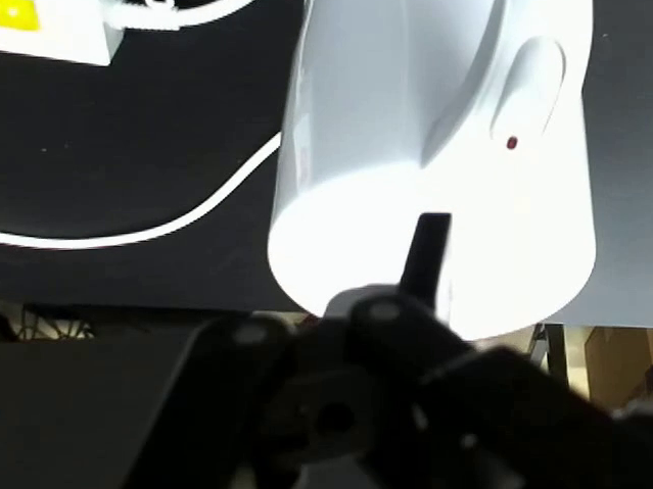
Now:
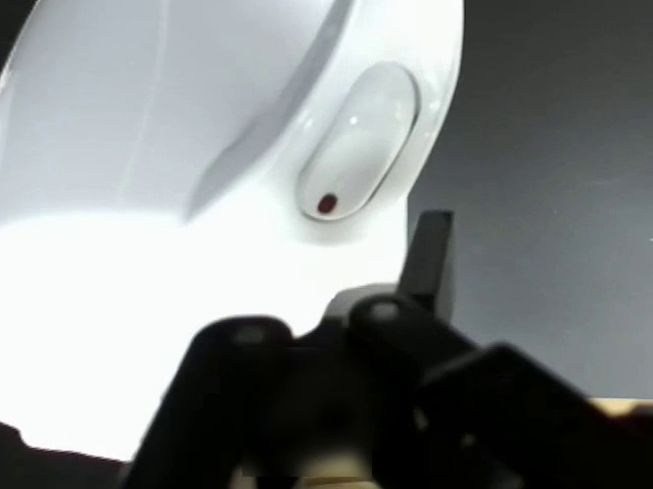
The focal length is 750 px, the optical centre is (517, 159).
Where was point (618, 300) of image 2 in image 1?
out of view
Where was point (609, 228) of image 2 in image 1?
out of view
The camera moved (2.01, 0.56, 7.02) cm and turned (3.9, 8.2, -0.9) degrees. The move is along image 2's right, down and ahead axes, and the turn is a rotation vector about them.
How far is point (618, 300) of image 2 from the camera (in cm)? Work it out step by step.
In image 1: out of view, so can't triangulate
Estimated depth ~ 55.5 cm
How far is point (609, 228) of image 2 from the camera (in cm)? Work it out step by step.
In image 1: out of view, so can't triangulate
Estimated depth ~ 48.5 cm
